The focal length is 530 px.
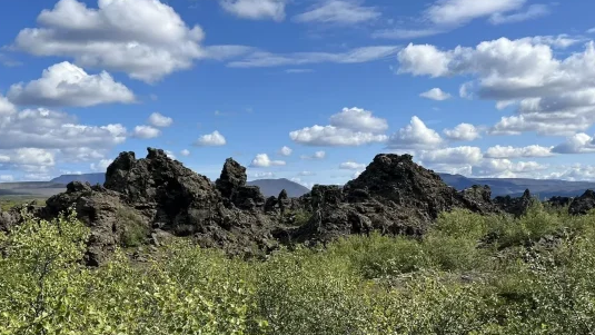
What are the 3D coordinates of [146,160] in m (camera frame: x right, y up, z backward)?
(-20.92, 0.90, -72.38)

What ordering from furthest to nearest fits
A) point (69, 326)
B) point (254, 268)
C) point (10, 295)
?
point (254, 268) > point (10, 295) > point (69, 326)

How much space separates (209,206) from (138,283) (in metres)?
49.6

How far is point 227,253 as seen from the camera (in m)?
59.6

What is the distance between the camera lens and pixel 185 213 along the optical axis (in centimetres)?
6766

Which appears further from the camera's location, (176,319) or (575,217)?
(575,217)

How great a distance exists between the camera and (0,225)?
194ft

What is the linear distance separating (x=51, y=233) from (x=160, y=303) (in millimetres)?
10499

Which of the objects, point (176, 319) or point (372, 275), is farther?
point (372, 275)

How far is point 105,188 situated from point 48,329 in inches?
2312

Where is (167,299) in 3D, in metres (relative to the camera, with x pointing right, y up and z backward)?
(-3.47, -3.52, -14.06)

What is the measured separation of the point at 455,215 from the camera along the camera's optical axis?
68.8m

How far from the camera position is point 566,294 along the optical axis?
897 inches

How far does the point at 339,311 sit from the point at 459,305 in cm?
368

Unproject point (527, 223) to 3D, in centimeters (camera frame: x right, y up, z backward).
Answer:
(2700, -652, -6440)

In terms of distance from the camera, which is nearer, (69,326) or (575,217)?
(69,326)

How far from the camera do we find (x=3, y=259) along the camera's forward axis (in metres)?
22.2

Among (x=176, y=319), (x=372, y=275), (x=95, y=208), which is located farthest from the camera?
(x=95, y=208)

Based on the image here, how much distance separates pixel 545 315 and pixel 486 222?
52063mm

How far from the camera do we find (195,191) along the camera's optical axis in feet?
225

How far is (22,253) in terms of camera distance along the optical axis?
2121 centimetres

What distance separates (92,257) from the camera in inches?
1994

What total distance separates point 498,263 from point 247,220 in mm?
35127
